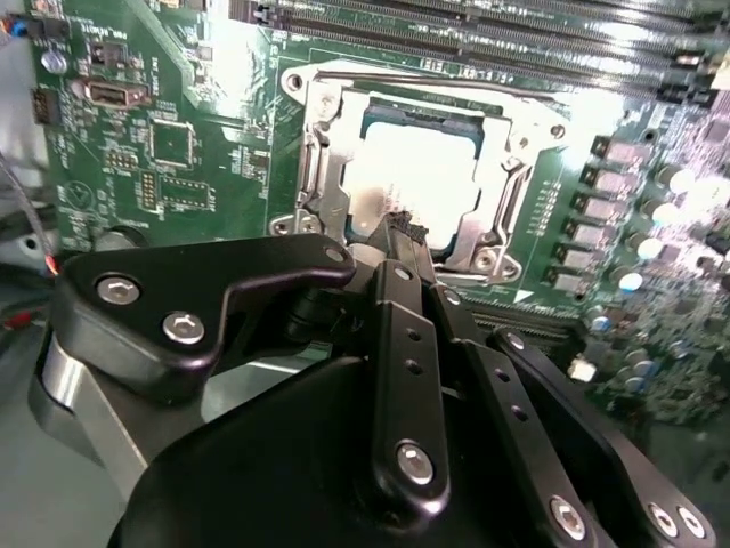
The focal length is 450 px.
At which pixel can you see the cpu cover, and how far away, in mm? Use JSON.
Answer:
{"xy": [502, 188], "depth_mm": 164}

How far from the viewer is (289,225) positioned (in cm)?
18.1

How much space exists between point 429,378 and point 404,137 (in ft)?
0.325

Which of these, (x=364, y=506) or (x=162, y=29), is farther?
(x=162, y=29)

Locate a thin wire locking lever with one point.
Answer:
(394, 80)

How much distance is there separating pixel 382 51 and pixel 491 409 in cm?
12.0

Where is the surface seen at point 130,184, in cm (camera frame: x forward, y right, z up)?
(18.0, -9.3, 3.5)

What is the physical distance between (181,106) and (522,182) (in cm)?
12.8

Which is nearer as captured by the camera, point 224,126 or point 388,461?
point 388,461

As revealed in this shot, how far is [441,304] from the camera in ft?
0.394

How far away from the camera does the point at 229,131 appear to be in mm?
167

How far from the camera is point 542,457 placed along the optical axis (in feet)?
0.246

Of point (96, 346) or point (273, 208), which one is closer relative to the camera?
point (96, 346)

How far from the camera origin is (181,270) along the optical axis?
8.4 cm

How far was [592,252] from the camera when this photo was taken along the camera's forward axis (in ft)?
0.573

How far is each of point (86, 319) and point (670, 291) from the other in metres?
0.202

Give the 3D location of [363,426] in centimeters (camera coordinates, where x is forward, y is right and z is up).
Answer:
(7.1, 0.0, -2.4)

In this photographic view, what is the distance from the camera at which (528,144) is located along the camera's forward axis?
156 millimetres

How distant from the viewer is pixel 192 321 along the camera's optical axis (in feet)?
0.242
